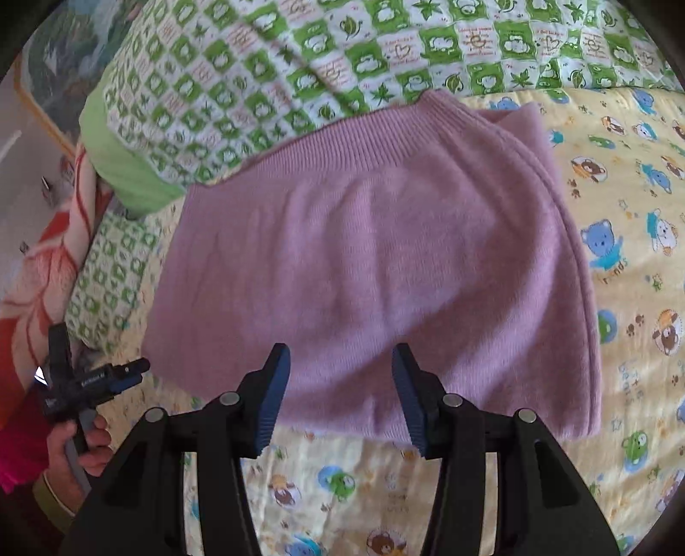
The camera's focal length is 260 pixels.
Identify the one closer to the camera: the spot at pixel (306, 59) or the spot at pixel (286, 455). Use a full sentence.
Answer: Looking at the spot at pixel (306, 59) and the spot at pixel (286, 455), the camera sits closer to the spot at pixel (286, 455).
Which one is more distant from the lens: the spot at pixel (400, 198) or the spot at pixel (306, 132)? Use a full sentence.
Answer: As for the spot at pixel (400, 198) and the spot at pixel (306, 132), the farther away is the spot at pixel (306, 132).
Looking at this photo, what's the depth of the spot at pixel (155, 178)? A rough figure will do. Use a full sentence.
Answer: In camera coordinates, the spot at pixel (155, 178) has a depth of 42 centimetres.
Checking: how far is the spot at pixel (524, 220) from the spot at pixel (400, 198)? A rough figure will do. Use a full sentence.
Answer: Measured point to point, the spot at pixel (524, 220) and the spot at pixel (400, 198) are 8 centimetres apart.
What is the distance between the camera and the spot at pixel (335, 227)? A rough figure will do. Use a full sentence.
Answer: The spot at pixel (335, 227) is at a depth of 19 centimetres.
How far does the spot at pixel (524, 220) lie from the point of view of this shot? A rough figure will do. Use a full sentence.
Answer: The spot at pixel (524, 220) lies at roughly 12 centimetres from the camera.
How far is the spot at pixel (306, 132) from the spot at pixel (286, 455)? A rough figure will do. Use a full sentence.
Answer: In the real scene, the spot at pixel (306, 132) and the spot at pixel (286, 455) are separated by 35 centimetres, point to point.
